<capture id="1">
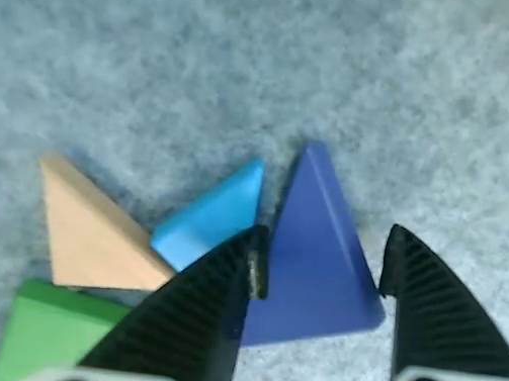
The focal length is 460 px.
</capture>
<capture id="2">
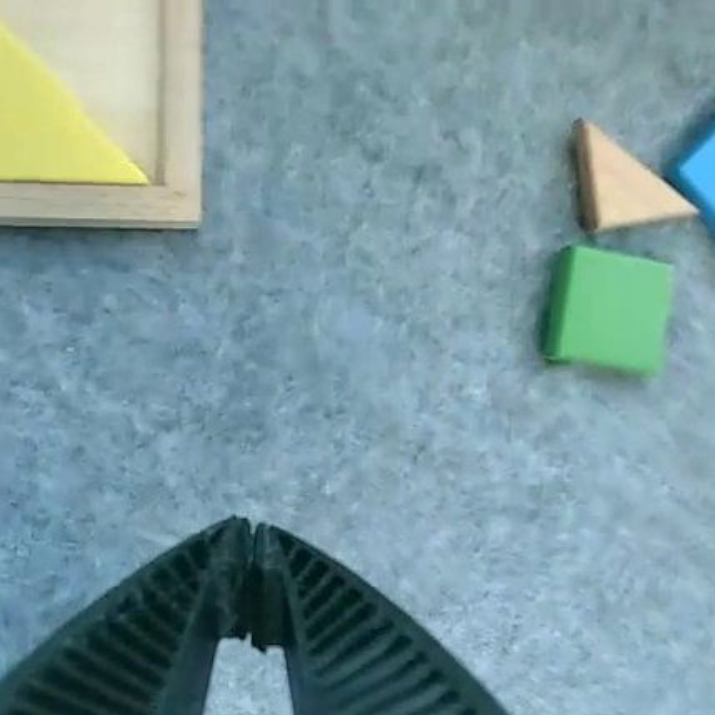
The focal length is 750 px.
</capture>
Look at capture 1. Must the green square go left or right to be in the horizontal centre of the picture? right
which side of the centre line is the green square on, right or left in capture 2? right
